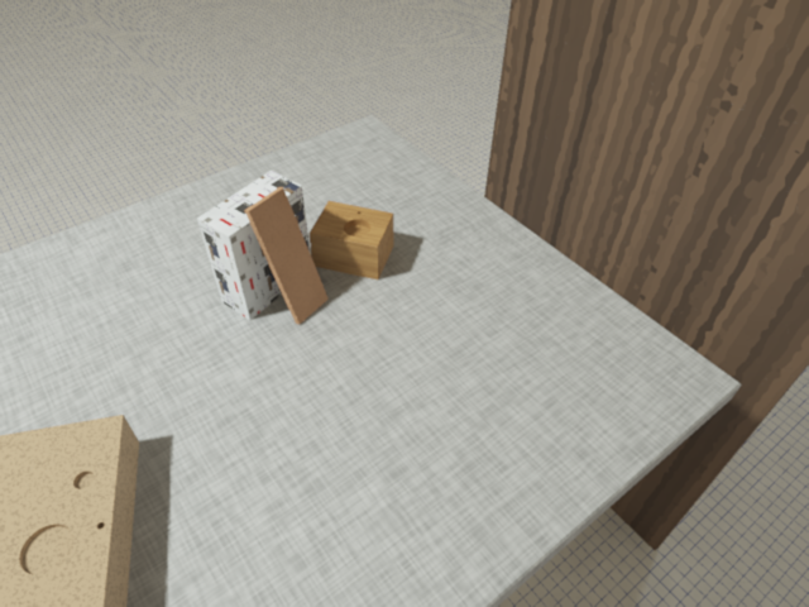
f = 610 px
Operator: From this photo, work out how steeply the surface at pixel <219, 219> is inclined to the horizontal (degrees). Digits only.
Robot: 0
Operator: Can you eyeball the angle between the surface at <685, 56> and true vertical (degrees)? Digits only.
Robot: 0
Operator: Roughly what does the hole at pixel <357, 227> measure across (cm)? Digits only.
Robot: 3.2
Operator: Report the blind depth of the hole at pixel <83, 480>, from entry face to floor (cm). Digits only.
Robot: 0.5
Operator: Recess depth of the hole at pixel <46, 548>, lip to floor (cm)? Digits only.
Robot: 0.5
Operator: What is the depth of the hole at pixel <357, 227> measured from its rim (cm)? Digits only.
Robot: 1.0
